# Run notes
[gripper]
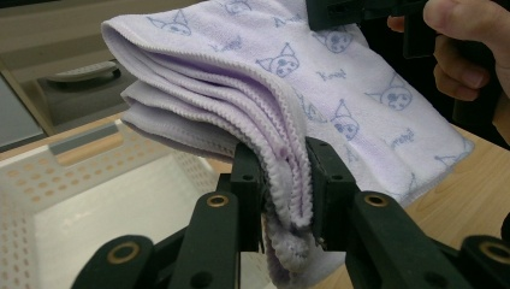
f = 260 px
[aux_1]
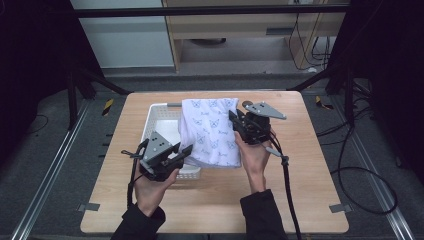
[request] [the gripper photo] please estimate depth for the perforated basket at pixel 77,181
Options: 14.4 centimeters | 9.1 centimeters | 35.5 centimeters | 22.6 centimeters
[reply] 35.5 centimeters
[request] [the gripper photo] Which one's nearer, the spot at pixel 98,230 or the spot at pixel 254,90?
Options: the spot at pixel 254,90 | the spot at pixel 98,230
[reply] the spot at pixel 254,90
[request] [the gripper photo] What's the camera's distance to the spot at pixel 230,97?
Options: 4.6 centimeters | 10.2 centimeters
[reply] 10.2 centimeters
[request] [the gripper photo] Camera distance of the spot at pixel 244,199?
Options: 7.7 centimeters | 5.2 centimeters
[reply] 7.7 centimeters
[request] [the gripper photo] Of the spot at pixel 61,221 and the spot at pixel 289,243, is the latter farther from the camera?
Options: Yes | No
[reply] No
